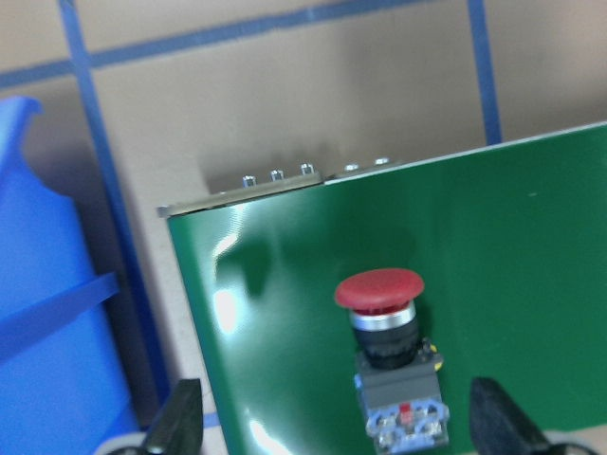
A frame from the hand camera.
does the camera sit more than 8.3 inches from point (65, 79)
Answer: yes
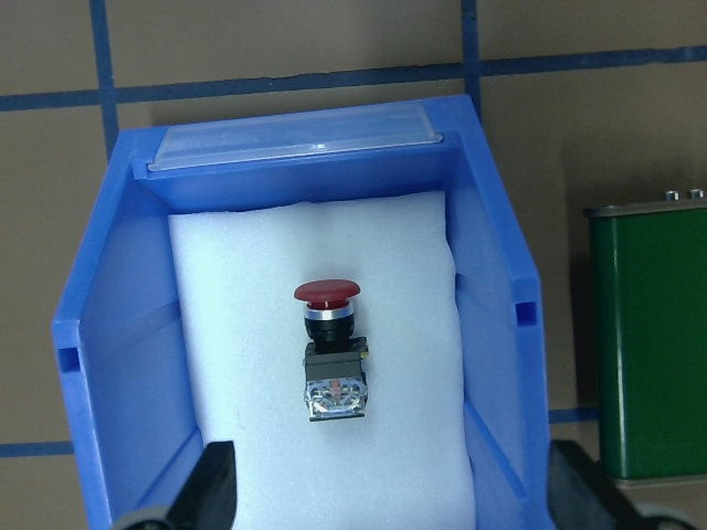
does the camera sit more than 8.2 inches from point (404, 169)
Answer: yes
